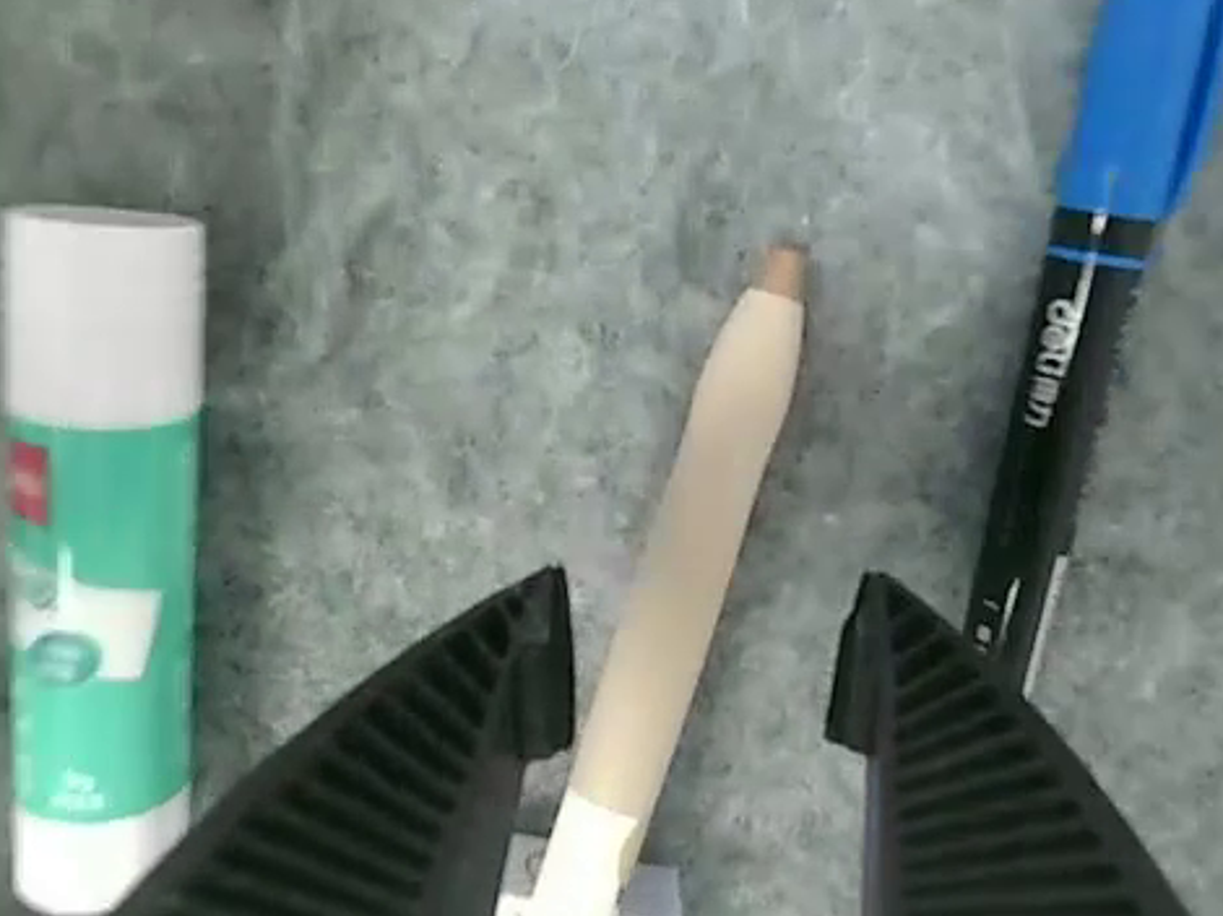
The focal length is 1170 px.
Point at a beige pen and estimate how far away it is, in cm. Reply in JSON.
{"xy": [740, 402], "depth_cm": 14.3}
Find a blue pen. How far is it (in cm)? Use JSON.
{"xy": [1161, 42], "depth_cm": 13.3}
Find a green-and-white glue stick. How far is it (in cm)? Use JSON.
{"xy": [105, 284], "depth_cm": 12.8}
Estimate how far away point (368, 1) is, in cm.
14.0
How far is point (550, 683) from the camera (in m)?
0.120
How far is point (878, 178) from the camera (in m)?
0.146
